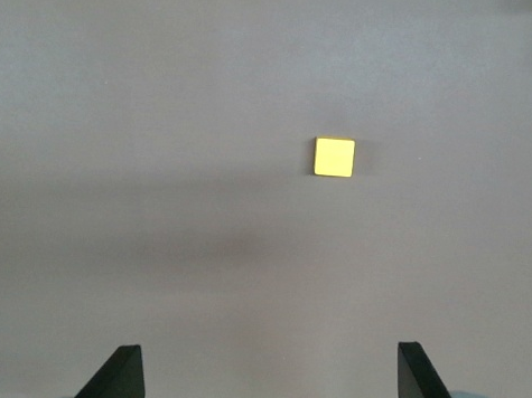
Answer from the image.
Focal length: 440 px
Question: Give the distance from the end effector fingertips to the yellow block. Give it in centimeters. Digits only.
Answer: 43.5

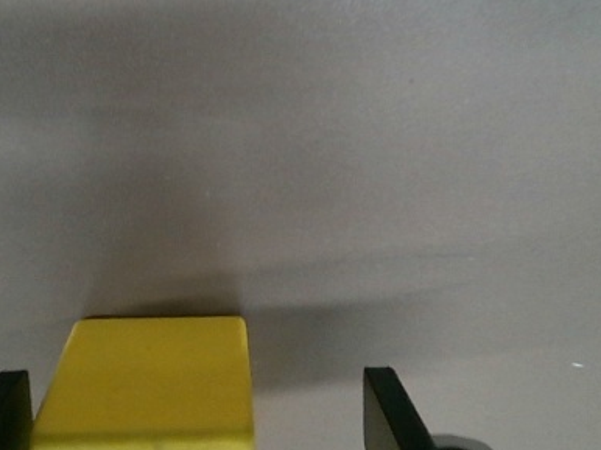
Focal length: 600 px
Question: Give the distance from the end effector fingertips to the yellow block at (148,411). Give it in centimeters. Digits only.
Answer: 3.3

